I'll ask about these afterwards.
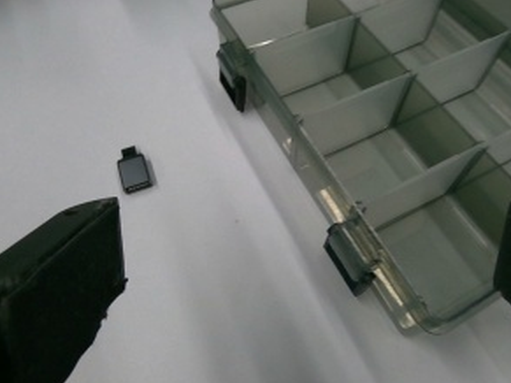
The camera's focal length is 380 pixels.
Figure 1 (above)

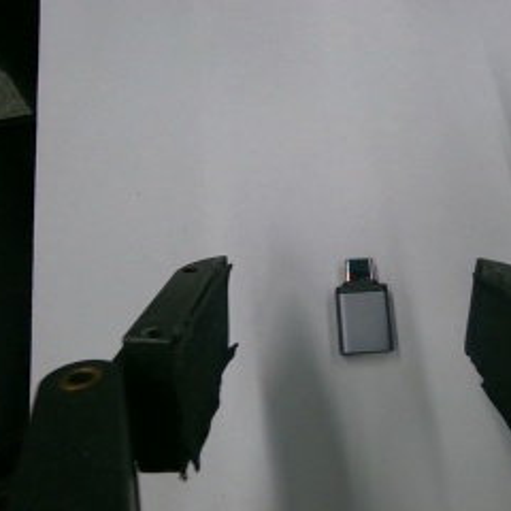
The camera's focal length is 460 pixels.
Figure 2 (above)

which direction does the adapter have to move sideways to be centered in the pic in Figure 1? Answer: right
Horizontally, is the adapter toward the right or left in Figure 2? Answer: right
